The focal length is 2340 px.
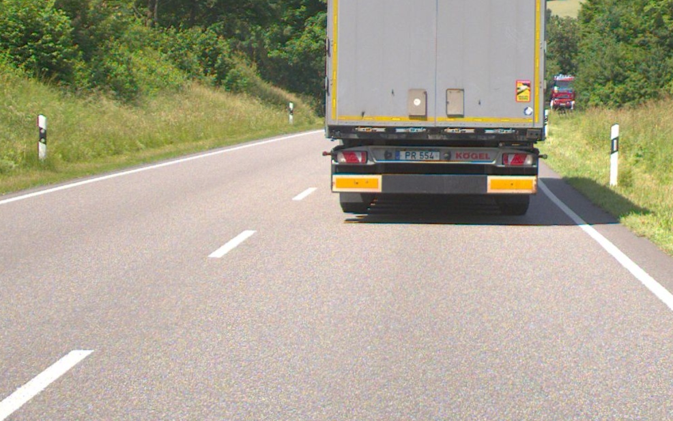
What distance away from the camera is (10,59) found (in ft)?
206

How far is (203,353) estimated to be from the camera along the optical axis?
13.7 metres

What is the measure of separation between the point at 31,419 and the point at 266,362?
2445 mm

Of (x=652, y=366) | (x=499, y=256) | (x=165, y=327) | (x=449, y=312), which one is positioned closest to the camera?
(x=652, y=366)

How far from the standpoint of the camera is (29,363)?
13101 mm

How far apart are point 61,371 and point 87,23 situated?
183 ft

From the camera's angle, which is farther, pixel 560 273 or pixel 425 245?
pixel 425 245

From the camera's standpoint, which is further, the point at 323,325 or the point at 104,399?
the point at 323,325

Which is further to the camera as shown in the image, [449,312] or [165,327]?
[449,312]

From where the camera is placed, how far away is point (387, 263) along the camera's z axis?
20.9 m

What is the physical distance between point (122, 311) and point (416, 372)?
394 centimetres

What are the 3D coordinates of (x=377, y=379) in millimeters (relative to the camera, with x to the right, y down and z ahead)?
(224, 905, 12647)

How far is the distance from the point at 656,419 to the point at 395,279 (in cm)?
816

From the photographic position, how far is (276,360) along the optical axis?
13.3 meters

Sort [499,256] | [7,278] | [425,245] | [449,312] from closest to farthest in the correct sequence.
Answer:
[449,312] < [7,278] < [499,256] < [425,245]

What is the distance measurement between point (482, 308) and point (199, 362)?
389 centimetres

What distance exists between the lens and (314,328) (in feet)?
49.9

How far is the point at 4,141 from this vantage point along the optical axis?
4475 cm

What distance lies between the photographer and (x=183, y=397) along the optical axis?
11.6 m

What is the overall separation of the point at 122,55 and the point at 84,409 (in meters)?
68.0

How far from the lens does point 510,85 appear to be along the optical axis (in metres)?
26.0

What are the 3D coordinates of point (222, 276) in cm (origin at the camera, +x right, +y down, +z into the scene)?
(-93, 53, 1909)

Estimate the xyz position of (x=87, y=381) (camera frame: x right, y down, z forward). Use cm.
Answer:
(-130, 89, 1237)
